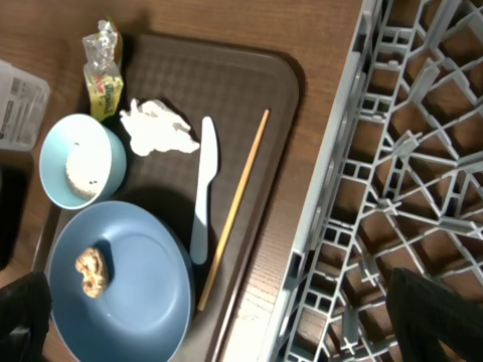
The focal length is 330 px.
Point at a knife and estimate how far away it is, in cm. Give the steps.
Pixel: (207, 172)
Opposite edges: (198, 264), (212, 121)
Span in the image = √((212 − 198)² + (264 − 121)²) = 144 px
Actual span ≈ 16.8 cm
Distance = focal length × actual span / span in the image = 330 × 16.8 / 144 = 38.5 cm
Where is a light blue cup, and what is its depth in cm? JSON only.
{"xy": [77, 129], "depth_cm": 42.8}
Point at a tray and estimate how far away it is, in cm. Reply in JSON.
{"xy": [222, 81], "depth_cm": 38.7}
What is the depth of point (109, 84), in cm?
43.8
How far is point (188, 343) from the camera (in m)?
0.38
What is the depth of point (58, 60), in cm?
49.6
